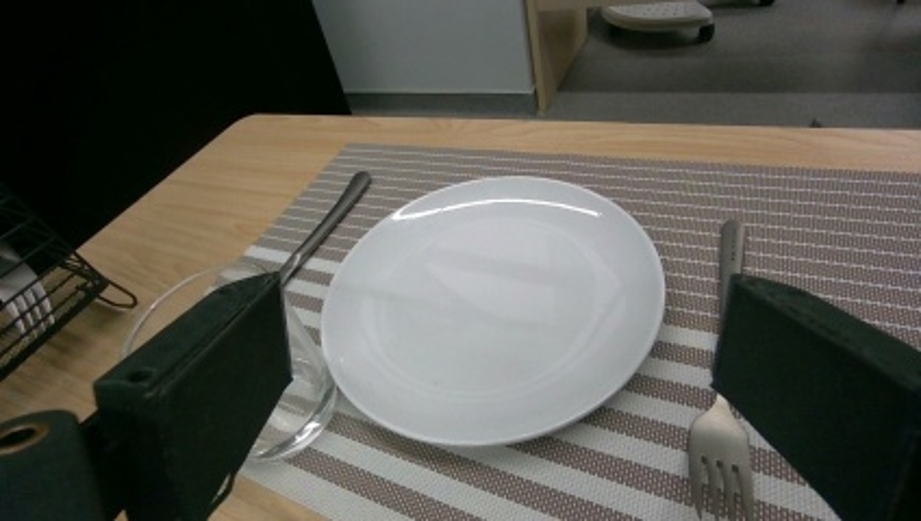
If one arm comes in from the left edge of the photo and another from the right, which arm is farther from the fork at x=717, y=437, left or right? Left.
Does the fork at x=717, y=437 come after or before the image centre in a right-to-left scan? Before.
